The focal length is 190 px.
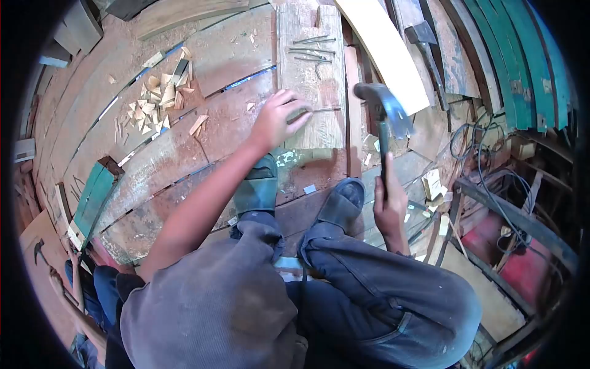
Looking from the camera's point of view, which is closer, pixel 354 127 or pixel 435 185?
pixel 354 127

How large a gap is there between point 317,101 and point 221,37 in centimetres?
28.9

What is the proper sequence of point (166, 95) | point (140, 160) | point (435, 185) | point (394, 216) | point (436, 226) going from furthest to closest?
1. point (436, 226)
2. point (435, 185)
3. point (140, 160)
4. point (166, 95)
5. point (394, 216)

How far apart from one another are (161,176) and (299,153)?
395 millimetres

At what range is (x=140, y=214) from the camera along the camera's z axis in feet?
1.467

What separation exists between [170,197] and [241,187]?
0.769 ft

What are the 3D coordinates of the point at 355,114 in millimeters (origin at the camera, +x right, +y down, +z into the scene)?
(129, -158, 415)

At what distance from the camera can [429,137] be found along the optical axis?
1.626 feet

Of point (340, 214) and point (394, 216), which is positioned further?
point (340, 214)

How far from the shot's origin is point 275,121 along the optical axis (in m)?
0.305

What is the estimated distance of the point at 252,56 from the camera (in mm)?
356

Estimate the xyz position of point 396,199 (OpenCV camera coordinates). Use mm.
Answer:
(158, 30, 285)

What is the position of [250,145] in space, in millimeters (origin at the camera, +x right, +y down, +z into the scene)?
(-90, -64, 324)

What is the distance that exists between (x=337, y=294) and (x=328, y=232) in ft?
0.558

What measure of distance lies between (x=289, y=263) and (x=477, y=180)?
84.4 centimetres

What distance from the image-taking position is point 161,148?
15.62 inches

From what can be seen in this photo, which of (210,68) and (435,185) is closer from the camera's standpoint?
(210,68)

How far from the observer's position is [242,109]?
1.314 feet

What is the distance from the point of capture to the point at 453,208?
1.975 ft

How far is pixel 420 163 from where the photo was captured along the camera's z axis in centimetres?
53.0

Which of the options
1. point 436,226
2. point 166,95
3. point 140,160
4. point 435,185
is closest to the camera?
point 166,95

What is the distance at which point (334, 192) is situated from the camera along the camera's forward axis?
0.490m

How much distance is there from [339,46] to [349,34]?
103 millimetres
